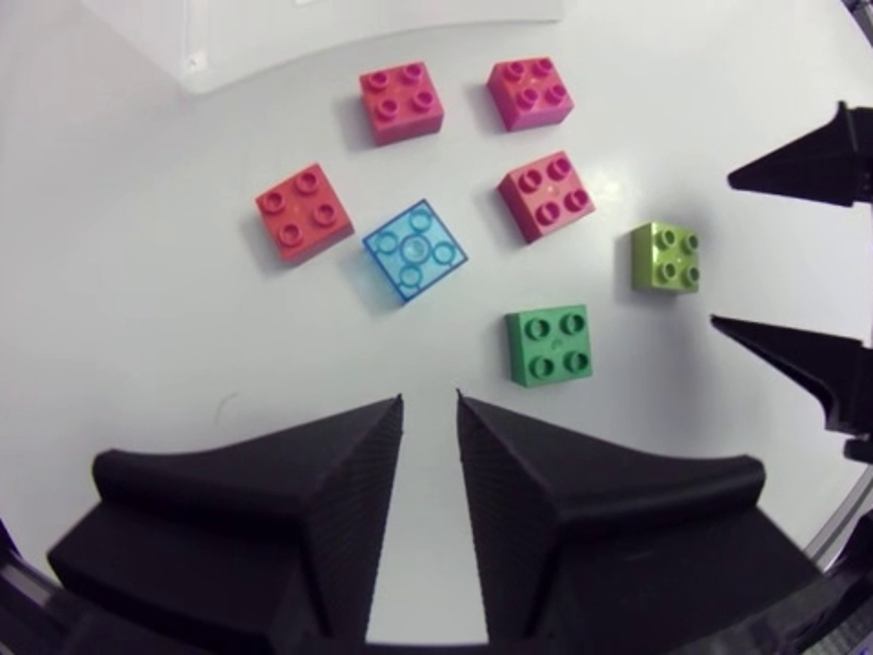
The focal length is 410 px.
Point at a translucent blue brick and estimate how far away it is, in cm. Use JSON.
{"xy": [415, 248], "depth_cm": 16.6}
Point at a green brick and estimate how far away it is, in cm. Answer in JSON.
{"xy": [548, 333], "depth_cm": 16.4}
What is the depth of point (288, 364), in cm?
17.5
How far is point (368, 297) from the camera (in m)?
0.180
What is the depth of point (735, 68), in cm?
21.6
